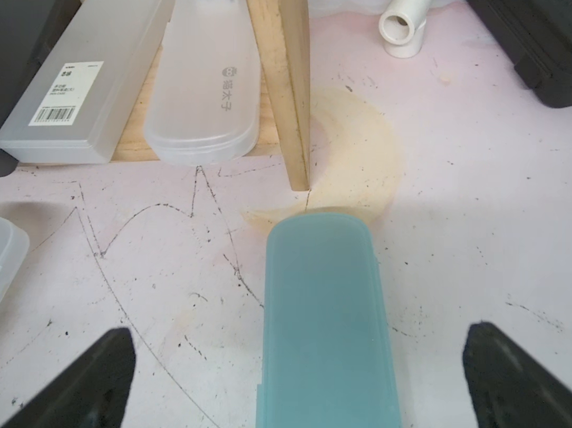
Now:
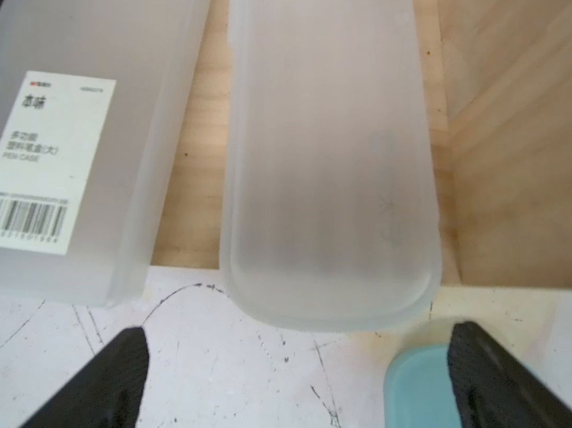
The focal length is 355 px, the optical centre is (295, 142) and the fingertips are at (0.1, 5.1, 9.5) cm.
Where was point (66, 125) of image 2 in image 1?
[79, 80]
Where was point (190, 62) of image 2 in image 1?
[145, 57]
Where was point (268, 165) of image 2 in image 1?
[171, 86]
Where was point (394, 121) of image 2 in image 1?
[237, 62]
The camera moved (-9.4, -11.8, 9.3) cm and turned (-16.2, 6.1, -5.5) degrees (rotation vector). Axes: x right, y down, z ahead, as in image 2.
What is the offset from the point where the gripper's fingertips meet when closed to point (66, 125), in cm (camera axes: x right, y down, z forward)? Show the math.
Match in image 1: (79, 80)
Lens distortion: small
With the camera's turn undone = (79, 80) rotated by (16.2, -6.1, 5.5) degrees = (8, -70)
Parallax in y = -70 - 125 = -195 px
Pixels from centre = -70 - 142 = -212 px
Depth = (focal length * move down - pixels from centre * move ahead) / parallax = (355 * (-11.8) - (-212) * 9.3) / (-195) = (-4189 - (-1971.6)) / (-195) = -2217.4 / (-195) = 11.4 cm
Right of the camera = (x - centre x) * depth / focal length = (66 - 295) * 11.4 / 355 = -7.4 cm
Down from the camera = (y - centre y) * depth / focal length = (125 - 142) * 11.4 / 355 = -0.5 cm
From the fingertips = (right, down, depth) - fingertips = (-7.4, -0.5, 11.4) - (0.1, 5.1, 9.5) = (-7.5, -5.6, 1.9) cm
Between the fingers? no
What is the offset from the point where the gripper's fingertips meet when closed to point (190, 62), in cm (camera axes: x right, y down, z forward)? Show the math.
Match in image 1: (145, 57)
Lens distortion: small
With the camera's turn undone = (145, 57) rotated by (16.2, -6.1, 5.5) degrees = (91, -89)
Parallax in y = -89 - 62 = -151 px
Pixels from centre = -89 - 142 = -231 px
Depth = (focal length * move down - pixels from centre * move ahead) / parallax = (355 * (-11.8) - (-231) * 9.3) / (-151) = (-4189 - (-2148.3)) / (-151) = -2040.7 / (-151) = 13.5 cm
Right of the camera: about -4.0 cm
Down from the camera: about -2.8 cm
From the fingertips = (right, down, depth) - fingertips = (-4.0, -2.8, 13.5) - (0.1, 5.1, 9.5) = (-4.1, -7.9, 4.0) cm
Between the fingers? no
